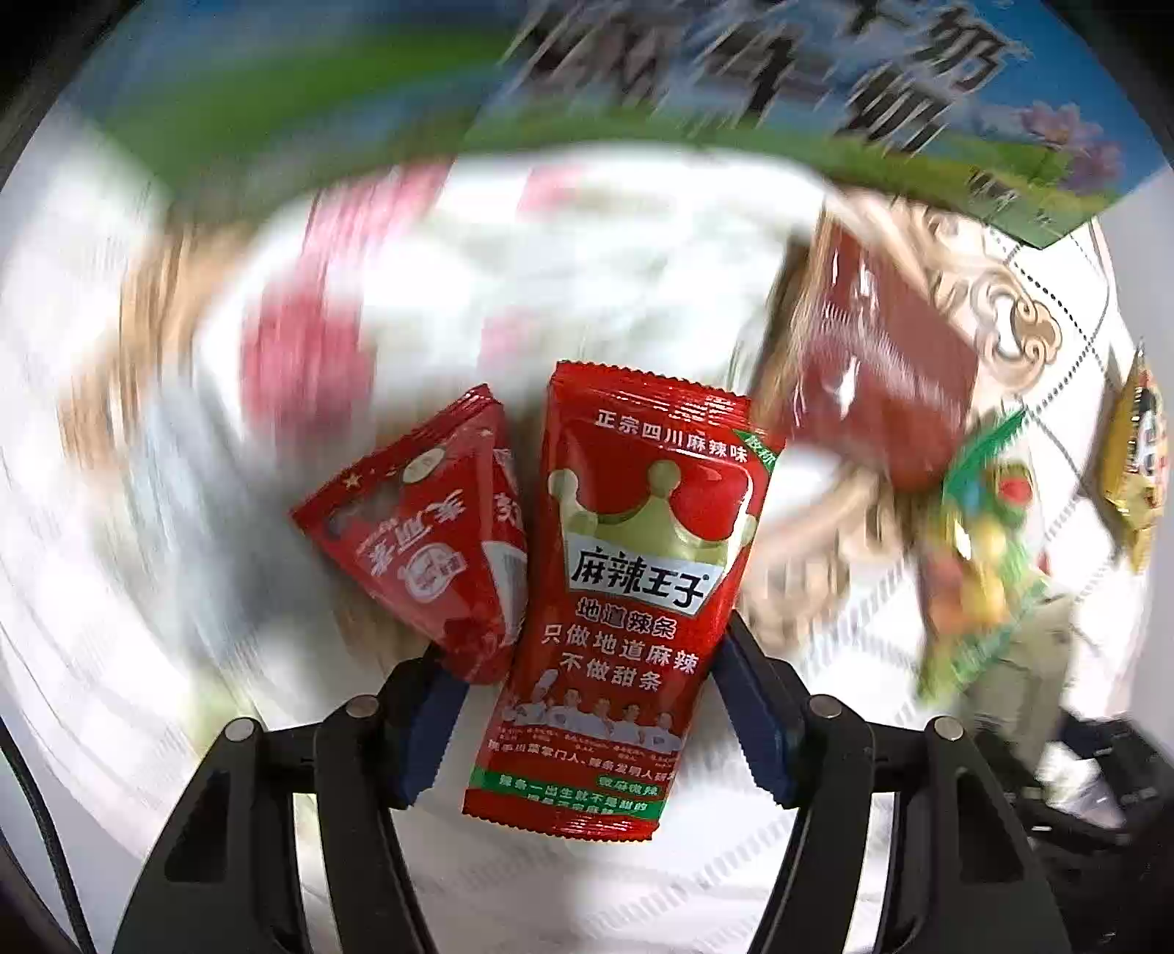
The breadth of the red spicy-strip pouch at 623,588 is about 4.2cm.
The z-distance from the camera to the red spicy-strip pouch at 623,588 is 8.9cm.
